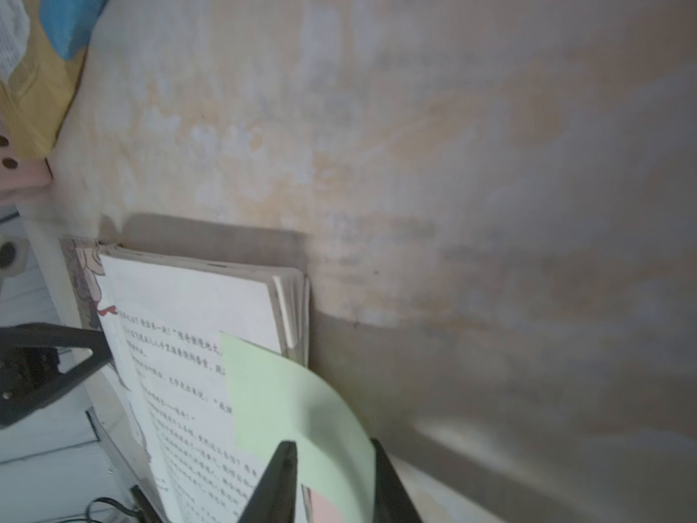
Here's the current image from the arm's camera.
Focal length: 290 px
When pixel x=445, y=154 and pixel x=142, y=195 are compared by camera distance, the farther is pixel x=142, y=195.
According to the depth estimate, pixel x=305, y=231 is 9.1 cm from the camera.
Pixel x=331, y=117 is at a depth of 7.5 cm.
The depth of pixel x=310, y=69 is 7.5 cm.
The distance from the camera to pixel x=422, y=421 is 8.6 cm.
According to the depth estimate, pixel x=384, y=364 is 8.8 cm from the camera.
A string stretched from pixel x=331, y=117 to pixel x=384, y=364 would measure 6.6 cm.
